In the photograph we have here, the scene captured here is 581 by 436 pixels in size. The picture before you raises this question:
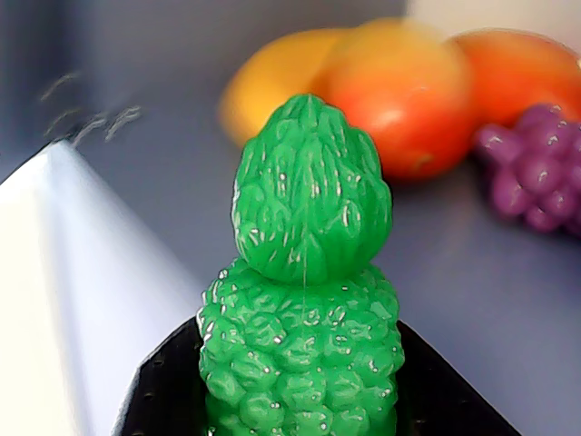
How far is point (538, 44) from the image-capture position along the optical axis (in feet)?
0.917

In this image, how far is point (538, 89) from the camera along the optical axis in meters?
0.260

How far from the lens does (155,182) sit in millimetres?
241

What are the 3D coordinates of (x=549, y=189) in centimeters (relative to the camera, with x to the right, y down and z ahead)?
(9.0, -1.0, 21.9)

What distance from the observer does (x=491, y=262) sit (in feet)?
0.731

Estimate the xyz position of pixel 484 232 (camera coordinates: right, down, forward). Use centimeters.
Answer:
(7.1, 0.7, 24.1)

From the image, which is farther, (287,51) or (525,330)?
(287,51)

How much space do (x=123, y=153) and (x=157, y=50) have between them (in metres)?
0.055

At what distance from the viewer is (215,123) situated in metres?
0.297

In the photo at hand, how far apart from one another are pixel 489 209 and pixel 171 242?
0.136m

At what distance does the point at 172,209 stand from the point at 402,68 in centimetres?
10.5

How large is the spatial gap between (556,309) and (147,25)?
21.0 centimetres

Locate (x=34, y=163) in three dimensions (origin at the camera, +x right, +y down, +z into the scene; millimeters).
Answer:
(-123, -23, 257)

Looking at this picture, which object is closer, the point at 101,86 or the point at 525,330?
the point at 525,330

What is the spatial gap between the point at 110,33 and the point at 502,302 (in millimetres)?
199

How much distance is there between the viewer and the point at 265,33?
0.308 m

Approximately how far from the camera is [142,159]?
25.6 centimetres

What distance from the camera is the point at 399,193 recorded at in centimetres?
25.8

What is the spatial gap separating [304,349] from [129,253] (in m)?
0.151

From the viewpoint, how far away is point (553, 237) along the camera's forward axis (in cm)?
24.6
